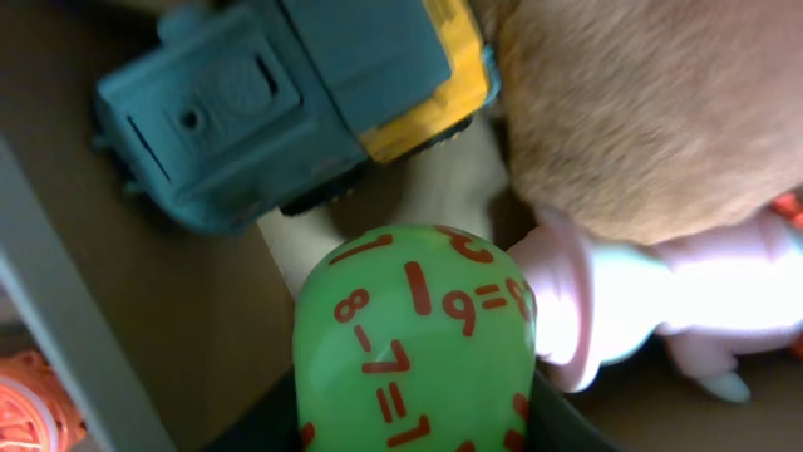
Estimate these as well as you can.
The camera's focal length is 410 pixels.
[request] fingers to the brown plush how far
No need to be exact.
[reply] 81 mm
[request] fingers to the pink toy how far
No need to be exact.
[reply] 98 mm
